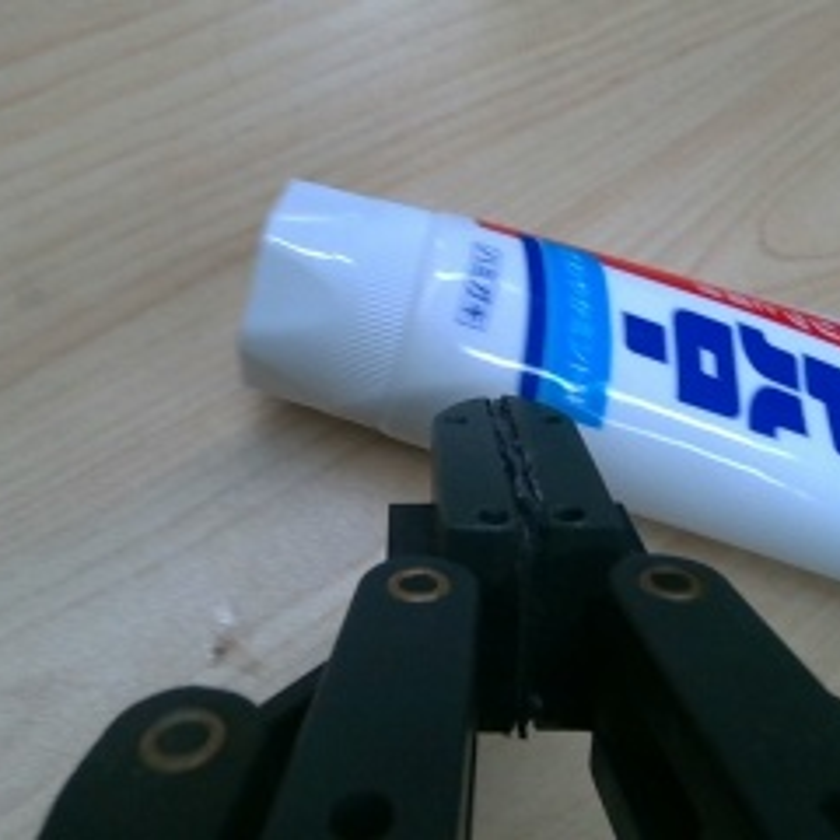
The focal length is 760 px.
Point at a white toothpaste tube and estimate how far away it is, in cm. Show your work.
Location: (796, 432)
Edges: (641, 512), (715, 290)
Size in the image = sqrt((715 - 641)**2 + (512 - 290)**2) = 234 px
True size ~ 4.2 cm
Depth = focal length * true size / size in the image = 760 * 4.2 / 234 = 13.6 cm
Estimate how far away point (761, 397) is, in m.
0.130
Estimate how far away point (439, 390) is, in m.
0.128
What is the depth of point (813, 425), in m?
0.130
